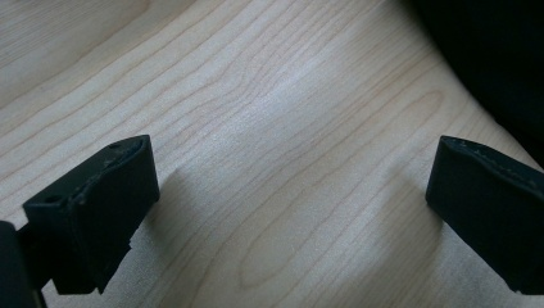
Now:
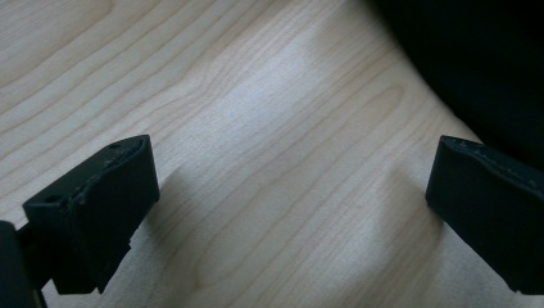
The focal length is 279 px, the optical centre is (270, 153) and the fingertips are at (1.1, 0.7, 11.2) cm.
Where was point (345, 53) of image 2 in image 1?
[384, 56]
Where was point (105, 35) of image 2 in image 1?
[143, 32]
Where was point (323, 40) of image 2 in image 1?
[362, 42]
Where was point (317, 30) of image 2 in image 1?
[355, 32]
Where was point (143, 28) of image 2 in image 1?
[180, 26]
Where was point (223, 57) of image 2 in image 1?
[261, 57]
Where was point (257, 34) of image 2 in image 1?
[294, 34]
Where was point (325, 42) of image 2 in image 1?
[363, 45]
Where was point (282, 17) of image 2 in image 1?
[320, 18]
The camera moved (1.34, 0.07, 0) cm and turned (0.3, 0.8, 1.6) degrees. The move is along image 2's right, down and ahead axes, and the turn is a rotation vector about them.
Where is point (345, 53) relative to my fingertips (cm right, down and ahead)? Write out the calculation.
Match in image 1: (384, 56)
Lens distortion: small
Without the rotation = (384, 56) rotated by (-0.3, -0.8, -1.6) degrees = (377, 55)
Parallax in x = 377 − 345 = 32 px
Pixels from centre = 377 − 270 = 107 px
Depth = (focal length × move right − pixels from centre × move ahead) / parallax = (279 × 1.34 − 107 × 0) / 32 = (373.86 − 0) / 32 = 373.86 / 32 = 11.7 cm
Right of the camera = (x − centre x) × depth / focal length = (345 − 270) × 11.7 / 279 = 3.1 cm
Down from the camera = (y − centre y) × depth / focal length = (53 − 153) × 11.7 / 279 = -4.2 cm
Offset = (right, down, depth) − fingertips = (3.1, -4.2, 11.7) − (1.1, 0.7, 11.2) = (2.0, -4.9, 0.5) cm
Between the fingers? no
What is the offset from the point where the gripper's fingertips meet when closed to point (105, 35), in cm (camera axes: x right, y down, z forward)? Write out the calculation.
Match in image 1: (143, 32)
Lens distortion: small
Without the rotation = (143, 32) rotated by (-0.3, -0.8, -1.6) degrees = (135, 37)
Parallax in x = 135 − 105 = 30 px
Pixels from centre = 135 − 270 = -135 px
Depth = (focal length × move right − pixels from centre × move ahead) / parallax = (279 × 1.34 − (-135) × 0) / 30 = (373.86 − 0) / 30 = 373.86 / 30 = 12.5 cm
Right of the camera ≈ -7.5 cm
Down from the camera ≈ -5.4 cm
Offset = (right, down, depth) − fingertips = (-7.5, -5.4, 12.5) − (1.1, 0.7, 11.2) = (-8.6, -6.1, 1.3) cm
Between the fingers? no
